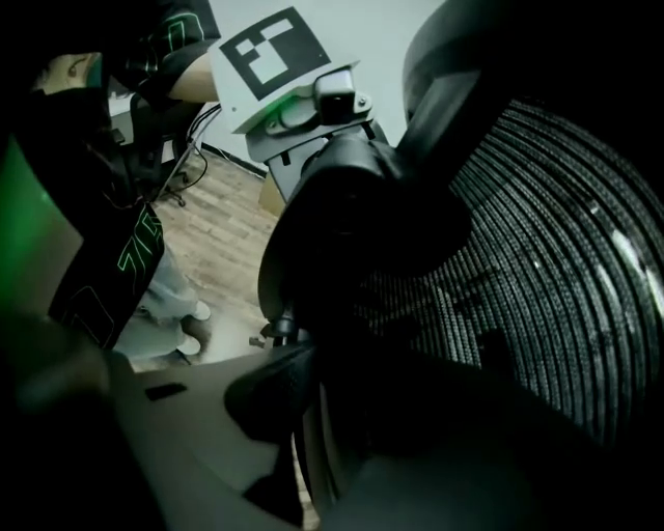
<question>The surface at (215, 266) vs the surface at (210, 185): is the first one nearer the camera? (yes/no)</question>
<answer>yes</answer>
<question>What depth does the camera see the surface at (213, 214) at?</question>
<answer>1147 mm</answer>
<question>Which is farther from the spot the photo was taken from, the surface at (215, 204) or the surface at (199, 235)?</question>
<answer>the surface at (215, 204)</answer>
